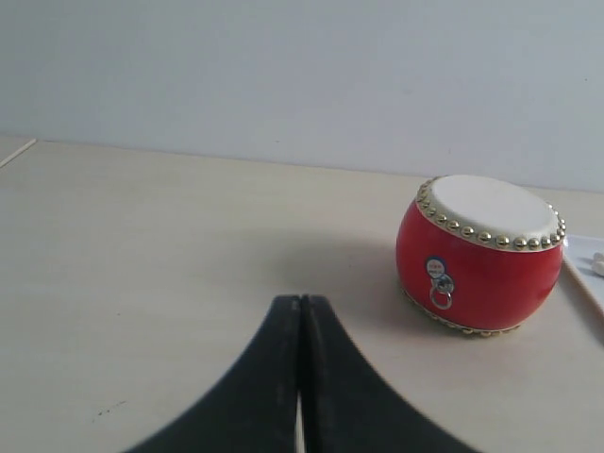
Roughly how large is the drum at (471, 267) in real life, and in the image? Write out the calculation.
True span ≈ 14.3 cm
Edge pixels: (449, 326), (506, 182)
Span in pixels = sqrt((506 - 449)^2 + (326 - 182)^2) = 155 px
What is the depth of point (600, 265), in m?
0.510
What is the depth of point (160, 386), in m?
0.334
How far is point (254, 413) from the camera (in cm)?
6.7
